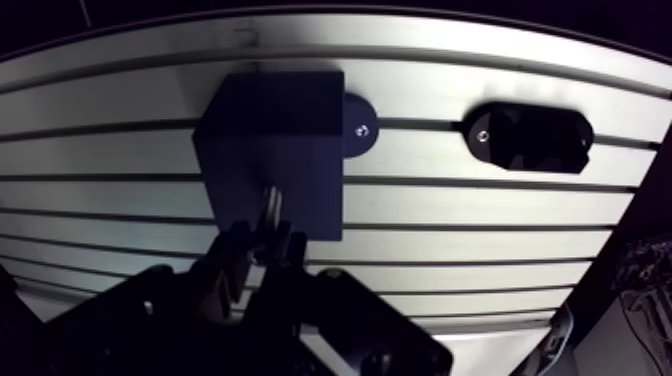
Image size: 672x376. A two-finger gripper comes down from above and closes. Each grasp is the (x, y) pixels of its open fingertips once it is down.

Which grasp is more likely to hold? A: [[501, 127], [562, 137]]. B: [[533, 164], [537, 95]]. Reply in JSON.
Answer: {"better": "B", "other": "too_narrow"}

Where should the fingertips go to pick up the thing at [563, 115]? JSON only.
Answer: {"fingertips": [[515, 82], [526, 175]]}

